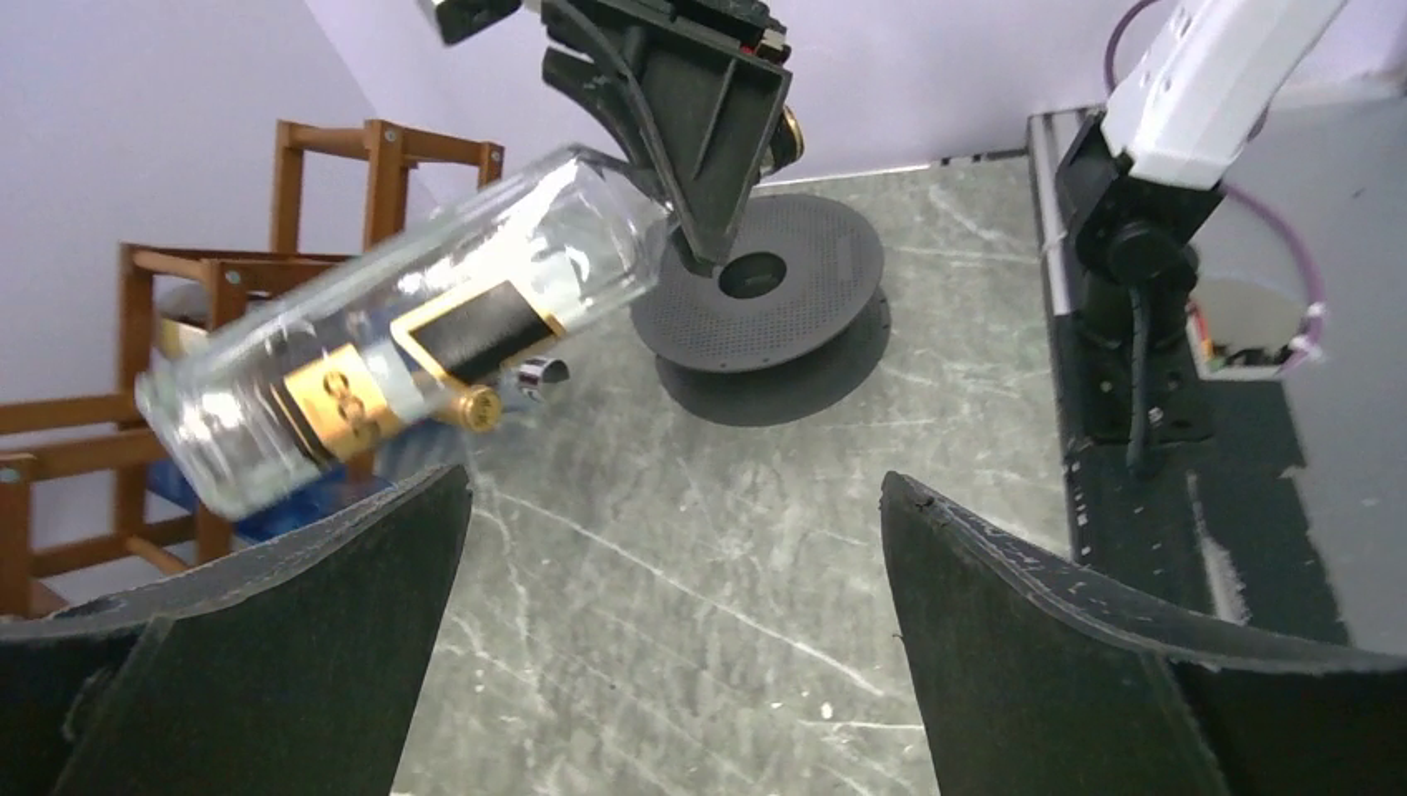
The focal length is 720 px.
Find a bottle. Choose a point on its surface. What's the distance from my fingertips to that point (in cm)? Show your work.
Where the fingertips would meet: pixel (672, 486), depth ≈ 14.9 cm
Bottle: pixel (359, 352), depth ≈ 27.1 cm
Ahead = object depth − fingertip depth = 27.1 − 14.9 = 12.2 cm
Right of the fingertips ≈ -12.4 cm
Down from the fingertips ≈ -3.6 cm
Total distance = √(ahead² + right² + down²) = √(12.2² + (-12.4)² + (-3.6)²) = 17.8 cm
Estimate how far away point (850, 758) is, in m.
0.382
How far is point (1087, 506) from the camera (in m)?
0.432
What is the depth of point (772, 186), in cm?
75.5
